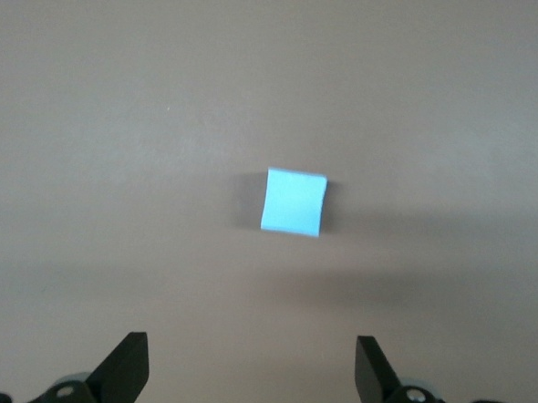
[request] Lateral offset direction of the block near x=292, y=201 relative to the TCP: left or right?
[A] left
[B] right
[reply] B
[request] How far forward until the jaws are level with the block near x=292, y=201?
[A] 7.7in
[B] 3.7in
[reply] A
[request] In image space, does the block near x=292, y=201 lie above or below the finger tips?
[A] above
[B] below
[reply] A
